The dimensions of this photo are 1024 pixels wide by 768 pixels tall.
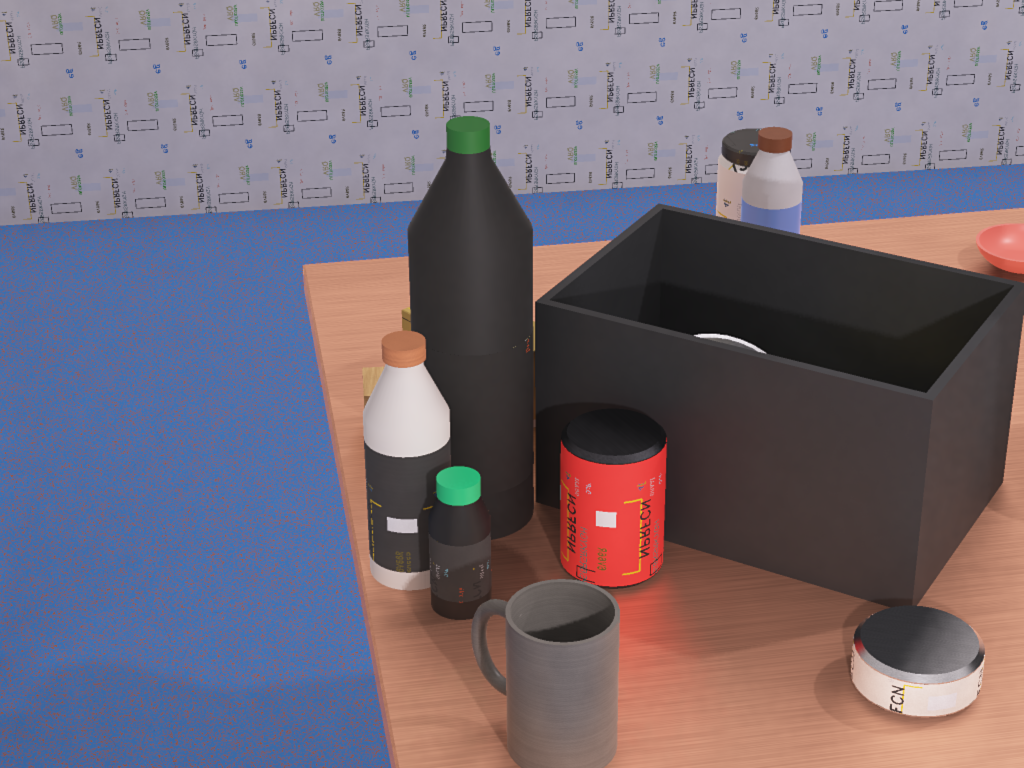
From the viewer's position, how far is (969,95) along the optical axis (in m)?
4.04

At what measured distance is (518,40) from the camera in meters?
3.87

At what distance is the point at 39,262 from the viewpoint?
3.76m

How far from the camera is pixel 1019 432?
166.2cm

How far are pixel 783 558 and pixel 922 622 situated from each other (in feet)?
0.44

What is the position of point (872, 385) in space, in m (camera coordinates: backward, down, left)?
(-1.380, 0.001, -0.240)

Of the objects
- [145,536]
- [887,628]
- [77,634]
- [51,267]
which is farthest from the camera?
[51,267]

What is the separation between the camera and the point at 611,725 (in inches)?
50.87

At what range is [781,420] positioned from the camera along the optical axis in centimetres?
142.9

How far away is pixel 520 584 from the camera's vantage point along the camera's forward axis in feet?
4.85

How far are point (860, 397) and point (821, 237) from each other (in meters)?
0.62

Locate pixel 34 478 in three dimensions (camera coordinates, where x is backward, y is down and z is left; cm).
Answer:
(-310.2, 14.1, 71.4)

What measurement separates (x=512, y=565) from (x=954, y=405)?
13.17 inches

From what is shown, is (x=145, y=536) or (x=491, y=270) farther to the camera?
(x=145, y=536)

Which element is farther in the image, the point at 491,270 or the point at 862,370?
the point at 862,370

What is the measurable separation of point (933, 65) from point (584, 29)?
0.69m

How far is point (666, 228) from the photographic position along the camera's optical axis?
1643mm
